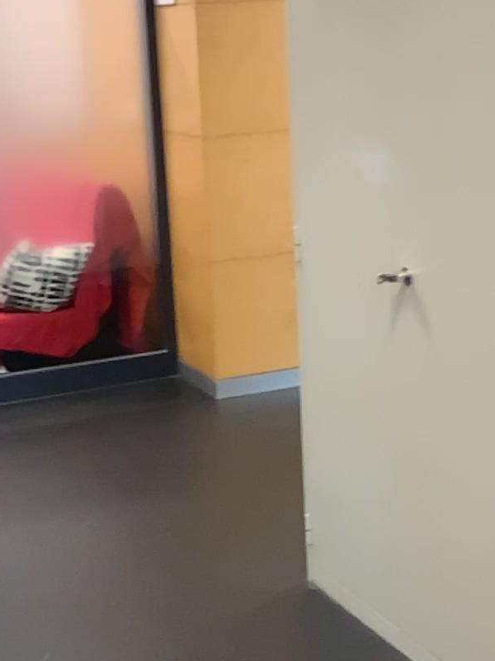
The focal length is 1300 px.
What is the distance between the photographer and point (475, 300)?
2681mm

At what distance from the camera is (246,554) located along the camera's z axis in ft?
12.5

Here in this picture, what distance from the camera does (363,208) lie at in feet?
9.96

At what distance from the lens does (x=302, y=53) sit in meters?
3.13

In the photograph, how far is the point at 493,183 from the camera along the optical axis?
2558 mm

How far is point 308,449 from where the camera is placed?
3419mm

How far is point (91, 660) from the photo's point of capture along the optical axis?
3.21 metres
